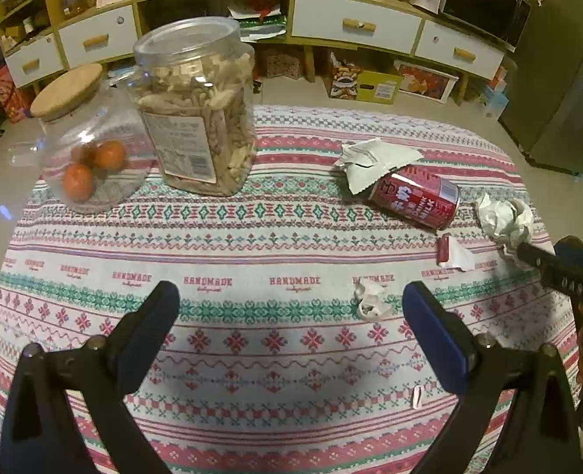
Quick one: how much further out is the low sideboard at (345, 22) than the paper ball at (505, 221)? Don't use digits.
Answer: forty-four centimetres
How far is the white wrapper at (367, 162) from where the picture was taken? Don't use digits.
Answer: twenty-three centimetres
Next: the small scrap at (370, 302) or point (265, 411), which is closer to the camera?
Answer: point (265, 411)
Does point (296, 271) lie beyond 9.7 centimetres of the camera? Return a boolean.
Answer: true
Let me know the depth of the can at (418, 197). Don't use digits.
Answer: twenty-two centimetres
For this photo, is point (205, 28) or point (249, 182) closer to the camera?
Answer: point (205, 28)
